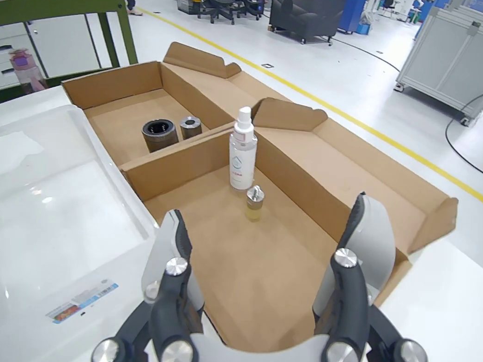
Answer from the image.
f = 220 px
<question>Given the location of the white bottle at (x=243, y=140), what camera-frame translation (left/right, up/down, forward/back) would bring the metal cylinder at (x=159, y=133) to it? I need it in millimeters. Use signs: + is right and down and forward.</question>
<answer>[134, 22, -38]</answer>
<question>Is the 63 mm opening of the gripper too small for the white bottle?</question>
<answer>no</answer>
